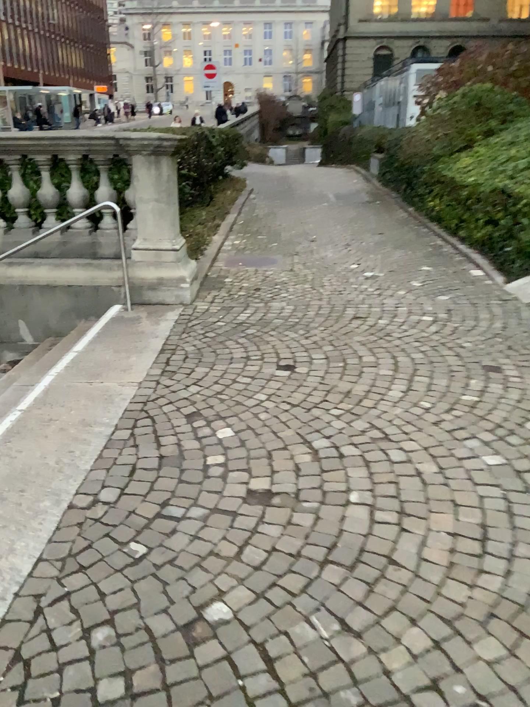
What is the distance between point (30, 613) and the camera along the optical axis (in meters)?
1.93

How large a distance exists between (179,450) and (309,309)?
237cm

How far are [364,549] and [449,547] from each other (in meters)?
0.32

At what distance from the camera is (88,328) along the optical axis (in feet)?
15.3

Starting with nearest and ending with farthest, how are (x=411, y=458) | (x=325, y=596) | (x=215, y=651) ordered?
1. (x=215, y=651)
2. (x=325, y=596)
3. (x=411, y=458)

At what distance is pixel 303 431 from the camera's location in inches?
121

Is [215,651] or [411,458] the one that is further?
[411,458]

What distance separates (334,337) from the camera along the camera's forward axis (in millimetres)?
4410

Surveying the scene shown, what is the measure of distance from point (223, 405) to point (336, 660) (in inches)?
71.1

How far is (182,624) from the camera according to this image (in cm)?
188

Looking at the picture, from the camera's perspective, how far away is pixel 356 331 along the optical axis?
452 cm

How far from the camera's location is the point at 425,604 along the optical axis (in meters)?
1.92

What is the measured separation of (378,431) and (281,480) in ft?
2.23

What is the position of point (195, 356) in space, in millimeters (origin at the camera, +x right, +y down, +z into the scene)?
(-475, 74, 4086)

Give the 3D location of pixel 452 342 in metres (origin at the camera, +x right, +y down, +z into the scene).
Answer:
(1.38, -0.02, 4.26)

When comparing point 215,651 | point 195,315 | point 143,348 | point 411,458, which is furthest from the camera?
point 195,315

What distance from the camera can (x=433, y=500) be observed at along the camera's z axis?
248 centimetres

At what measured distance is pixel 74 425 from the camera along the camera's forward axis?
314cm

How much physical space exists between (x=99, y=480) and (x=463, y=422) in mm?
1892

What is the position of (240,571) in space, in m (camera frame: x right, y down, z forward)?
(-0.09, 0.82, 2.11)

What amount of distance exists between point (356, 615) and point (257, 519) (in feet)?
2.04

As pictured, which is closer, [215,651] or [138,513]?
[215,651]
